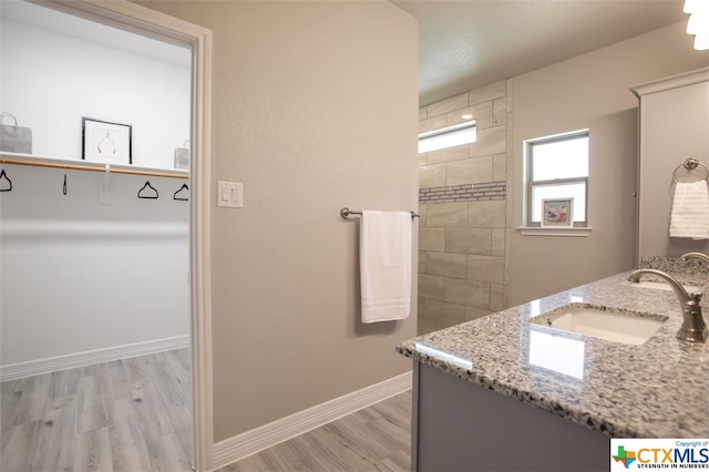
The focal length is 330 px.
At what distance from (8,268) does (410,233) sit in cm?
274

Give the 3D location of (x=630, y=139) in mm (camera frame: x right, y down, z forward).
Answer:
(2004, -703, 2357)

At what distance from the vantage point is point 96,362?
2541mm

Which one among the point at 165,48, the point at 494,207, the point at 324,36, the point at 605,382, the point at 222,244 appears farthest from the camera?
the point at 494,207

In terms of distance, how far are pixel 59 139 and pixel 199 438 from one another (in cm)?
238

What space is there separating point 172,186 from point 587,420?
3.14m

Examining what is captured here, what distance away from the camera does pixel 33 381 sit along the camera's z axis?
87.6 inches

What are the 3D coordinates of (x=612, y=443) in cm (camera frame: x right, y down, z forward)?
(38, 30, 47)

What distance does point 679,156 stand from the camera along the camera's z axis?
1916 millimetres

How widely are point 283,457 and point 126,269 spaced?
2.05 m

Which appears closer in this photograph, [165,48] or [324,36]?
[324,36]

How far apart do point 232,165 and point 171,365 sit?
1943 mm

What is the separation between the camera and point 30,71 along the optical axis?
7.49 feet

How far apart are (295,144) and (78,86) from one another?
6.70 ft

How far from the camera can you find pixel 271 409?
1.64m

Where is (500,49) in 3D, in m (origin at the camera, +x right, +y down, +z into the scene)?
(1.13, -1.44, 2.51)

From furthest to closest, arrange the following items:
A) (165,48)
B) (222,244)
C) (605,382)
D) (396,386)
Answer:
(165,48) > (396,386) > (222,244) > (605,382)

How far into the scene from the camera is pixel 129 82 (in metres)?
2.65

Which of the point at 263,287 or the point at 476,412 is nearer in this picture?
the point at 476,412

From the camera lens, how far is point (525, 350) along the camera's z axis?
0.72 meters

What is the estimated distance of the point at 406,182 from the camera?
2.17m

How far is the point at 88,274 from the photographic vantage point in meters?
2.50
